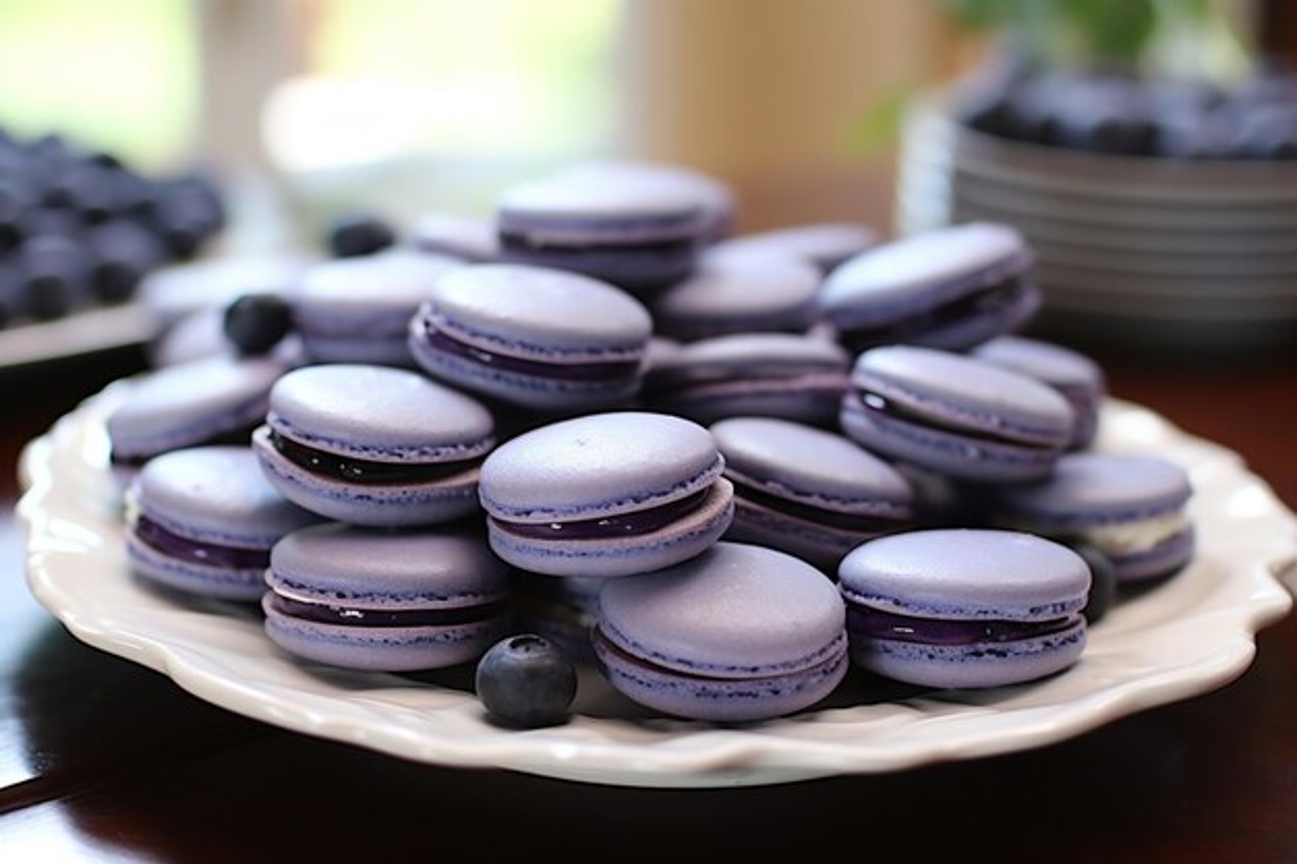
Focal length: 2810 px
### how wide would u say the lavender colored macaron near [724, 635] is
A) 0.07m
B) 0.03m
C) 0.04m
C

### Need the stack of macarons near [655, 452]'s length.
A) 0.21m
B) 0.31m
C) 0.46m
A

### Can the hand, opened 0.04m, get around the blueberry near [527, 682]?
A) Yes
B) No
A

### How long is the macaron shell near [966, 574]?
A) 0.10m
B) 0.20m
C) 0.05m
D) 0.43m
C

